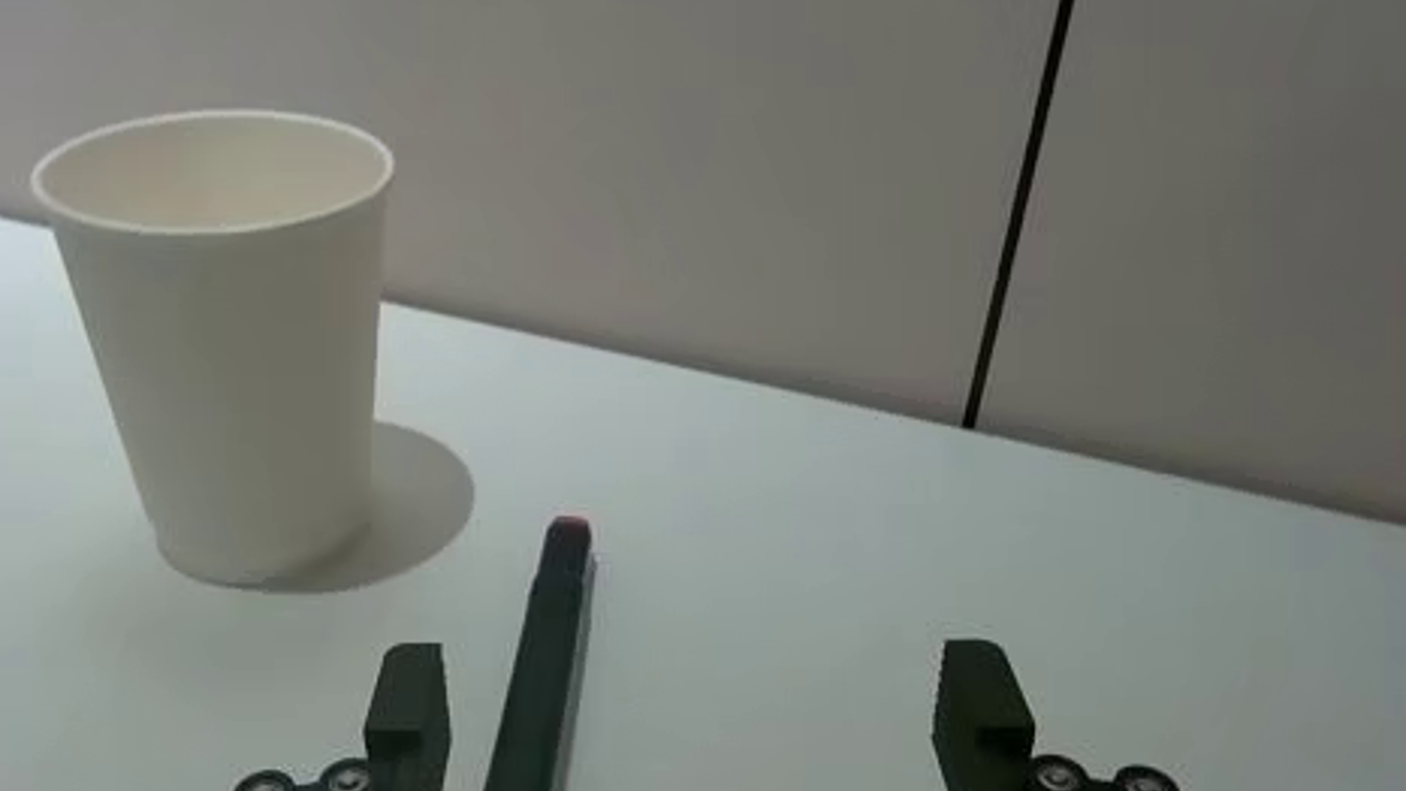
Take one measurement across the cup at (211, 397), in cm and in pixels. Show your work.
Real size ~ 13.0 cm
Opposite edges: (211, 113), (211, 578)
Apparent size = 578 - 113 = 465 px
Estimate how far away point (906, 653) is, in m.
0.327
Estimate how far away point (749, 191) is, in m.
0.417
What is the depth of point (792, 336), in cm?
43.9
